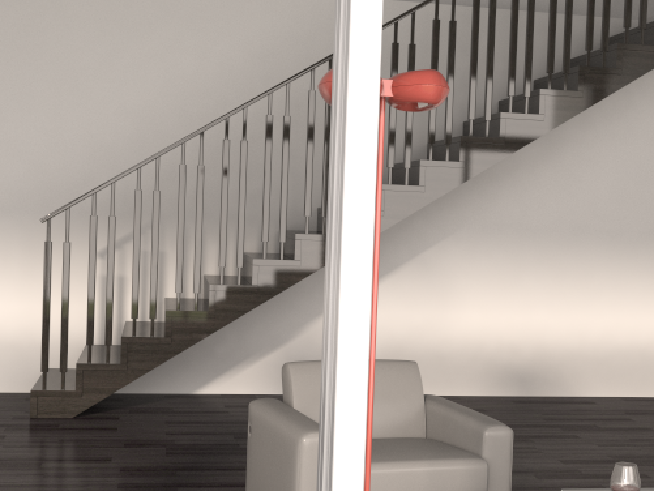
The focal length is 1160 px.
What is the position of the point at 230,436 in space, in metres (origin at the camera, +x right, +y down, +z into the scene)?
(-0.58, 1.17, 7.09)

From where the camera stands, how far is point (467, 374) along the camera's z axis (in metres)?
8.93

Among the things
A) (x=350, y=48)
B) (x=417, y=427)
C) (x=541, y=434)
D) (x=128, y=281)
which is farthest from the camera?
(x=128, y=281)

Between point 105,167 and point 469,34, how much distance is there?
2.91 meters

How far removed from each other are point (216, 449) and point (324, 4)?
11.9 feet

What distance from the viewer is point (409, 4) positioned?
8760 millimetres

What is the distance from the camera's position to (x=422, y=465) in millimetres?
4616

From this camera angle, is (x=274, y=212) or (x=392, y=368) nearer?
(x=392, y=368)

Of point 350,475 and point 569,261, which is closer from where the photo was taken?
point 350,475

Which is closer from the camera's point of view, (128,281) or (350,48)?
(350,48)

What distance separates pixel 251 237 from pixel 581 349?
9.04 ft

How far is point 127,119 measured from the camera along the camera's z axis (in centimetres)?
850

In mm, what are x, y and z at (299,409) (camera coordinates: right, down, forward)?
(-120, 729, 5154)

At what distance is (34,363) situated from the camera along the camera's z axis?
848cm

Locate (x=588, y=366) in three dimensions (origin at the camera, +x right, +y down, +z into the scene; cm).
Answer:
(208, 96, 907)

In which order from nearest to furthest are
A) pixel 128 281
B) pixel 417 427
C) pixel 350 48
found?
pixel 350 48, pixel 417 427, pixel 128 281

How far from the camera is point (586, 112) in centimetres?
899

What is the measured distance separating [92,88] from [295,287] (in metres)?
2.06

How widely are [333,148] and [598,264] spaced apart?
289 inches

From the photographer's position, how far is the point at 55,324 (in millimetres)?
8488

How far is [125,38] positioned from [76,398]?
8.70ft

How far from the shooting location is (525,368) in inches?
354

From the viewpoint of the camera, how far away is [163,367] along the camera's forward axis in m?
8.61
